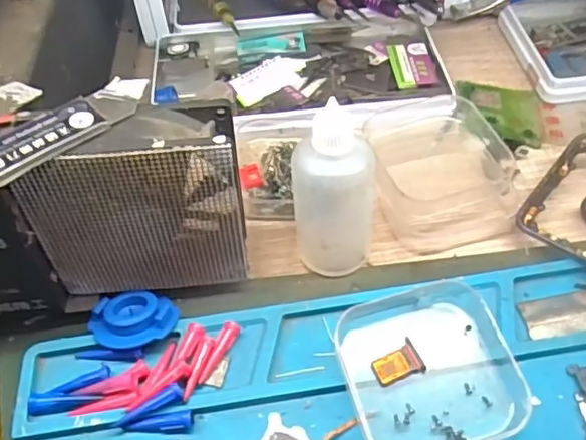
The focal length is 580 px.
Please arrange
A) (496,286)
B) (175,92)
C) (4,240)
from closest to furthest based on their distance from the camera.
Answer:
(4,240)
(496,286)
(175,92)

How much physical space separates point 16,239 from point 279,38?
23.0 cm

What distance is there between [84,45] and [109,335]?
6.33 inches

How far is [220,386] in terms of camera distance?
232 mm

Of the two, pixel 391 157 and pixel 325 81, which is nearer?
pixel 391 157

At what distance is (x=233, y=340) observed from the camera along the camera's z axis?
9.53 inches

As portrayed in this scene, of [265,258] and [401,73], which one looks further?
[401,73]

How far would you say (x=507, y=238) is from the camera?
0.28 metres

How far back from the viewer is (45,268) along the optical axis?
23.6cm

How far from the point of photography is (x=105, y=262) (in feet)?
0.80

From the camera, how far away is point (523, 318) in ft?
0.81

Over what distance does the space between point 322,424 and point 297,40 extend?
250 millimetres

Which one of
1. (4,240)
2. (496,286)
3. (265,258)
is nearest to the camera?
(4,240)

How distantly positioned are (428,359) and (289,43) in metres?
0.23

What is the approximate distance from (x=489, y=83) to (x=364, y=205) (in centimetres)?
16.0

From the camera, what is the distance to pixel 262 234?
0.951 ft

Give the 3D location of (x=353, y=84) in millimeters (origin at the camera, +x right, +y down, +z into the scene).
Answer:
(37, -82, 351)

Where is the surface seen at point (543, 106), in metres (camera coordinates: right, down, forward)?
(0.147, -0.066, 0.340)

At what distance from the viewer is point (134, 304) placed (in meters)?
0.25

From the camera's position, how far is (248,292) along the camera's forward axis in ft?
0.88

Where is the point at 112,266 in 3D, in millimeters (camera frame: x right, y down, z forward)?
(-76, 20, 246)

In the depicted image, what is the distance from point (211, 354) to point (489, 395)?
111 mm

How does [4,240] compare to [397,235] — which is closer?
[4,240]
